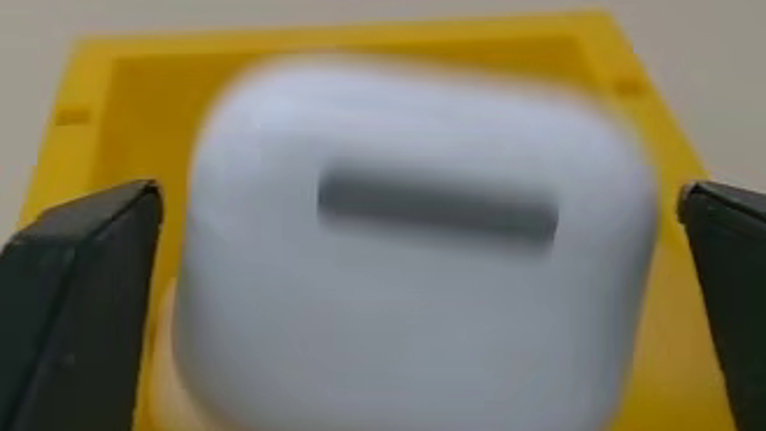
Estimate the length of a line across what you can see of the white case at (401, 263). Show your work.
Physical span ≈ 4.8 cm
Edge pixels: (181, 246), (648, 284)
Span in pixels = √((648 − 181)² + (284 − 246)²) = 469 px
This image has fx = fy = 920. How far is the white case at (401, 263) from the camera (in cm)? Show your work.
Depth = focal length × physical span ÷ span in pixels = 920 × 4.8 ÷ 469 = 9.4 cm
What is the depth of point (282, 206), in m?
0.091
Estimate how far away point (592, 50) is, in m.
0.206
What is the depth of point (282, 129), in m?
0.090
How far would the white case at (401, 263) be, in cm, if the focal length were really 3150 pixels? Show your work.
Depth = focal length × physical span ÷ span in pixels = 3150 × 4.8 ÷ 469 = 32.2 cm
